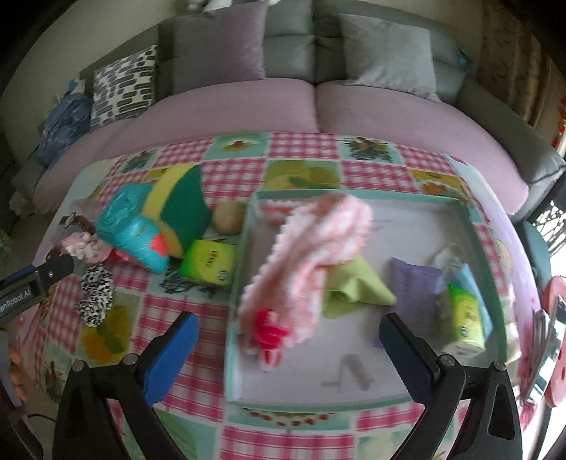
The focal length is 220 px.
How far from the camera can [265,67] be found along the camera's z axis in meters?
0.669

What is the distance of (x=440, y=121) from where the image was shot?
18.02 inches

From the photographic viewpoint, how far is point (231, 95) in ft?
1.796

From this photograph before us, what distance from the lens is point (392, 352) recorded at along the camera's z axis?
8.4 centimetres

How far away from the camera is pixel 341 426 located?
0.473ft

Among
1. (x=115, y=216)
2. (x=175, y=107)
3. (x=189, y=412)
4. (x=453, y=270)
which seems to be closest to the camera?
(x=189, y=412)

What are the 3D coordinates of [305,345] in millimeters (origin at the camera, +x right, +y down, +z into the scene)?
(17, 89, 187)

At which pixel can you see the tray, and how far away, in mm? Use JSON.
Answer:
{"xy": [236, 294], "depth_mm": 194}

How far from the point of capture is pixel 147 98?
2.217 ft

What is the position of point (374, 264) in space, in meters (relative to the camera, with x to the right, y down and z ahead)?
(0.096, 0.016, 0.226)

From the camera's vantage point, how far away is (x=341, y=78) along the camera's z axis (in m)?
0.675

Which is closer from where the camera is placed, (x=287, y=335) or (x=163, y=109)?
(x=287, y=335)

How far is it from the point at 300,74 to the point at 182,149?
68.3cm

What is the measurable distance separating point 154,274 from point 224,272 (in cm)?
10.8

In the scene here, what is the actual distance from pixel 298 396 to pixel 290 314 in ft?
0.260

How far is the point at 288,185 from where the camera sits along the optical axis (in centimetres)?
30.4

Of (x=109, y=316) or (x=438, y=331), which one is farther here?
(x=109, y=316)

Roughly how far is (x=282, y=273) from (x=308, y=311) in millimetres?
40
